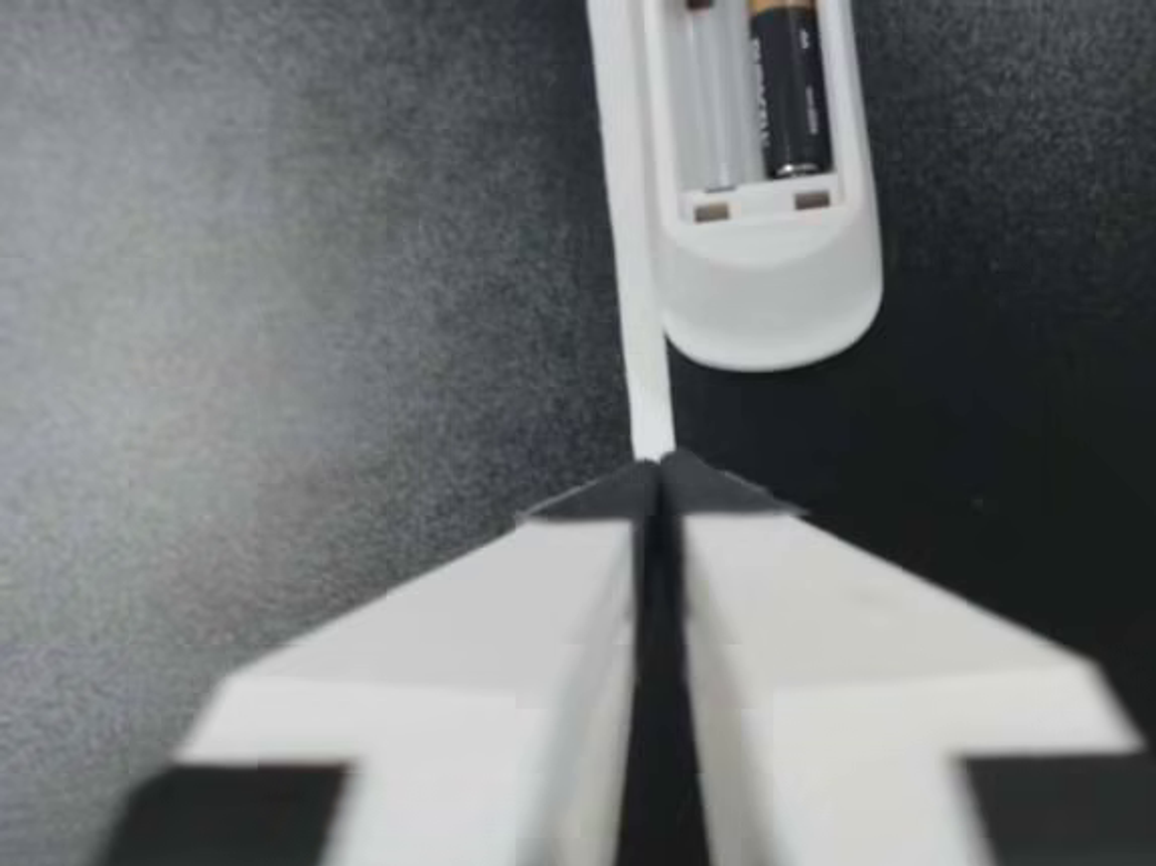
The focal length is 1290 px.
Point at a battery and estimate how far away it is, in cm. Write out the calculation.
Pixel: (794, 135)
Opposite edges: (757, 90), (821, 83)
Apparent size = sqrt((821 - 757)^2 + (90 - 83)^2) = 64 px
Physical size: about 1.3 cm
Depth = focal length * physical size / apparent size = 1290 * 1.3 / 64 = 26.2 cm
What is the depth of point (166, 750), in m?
0.283
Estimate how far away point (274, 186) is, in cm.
28.6
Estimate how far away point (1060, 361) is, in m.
0.271
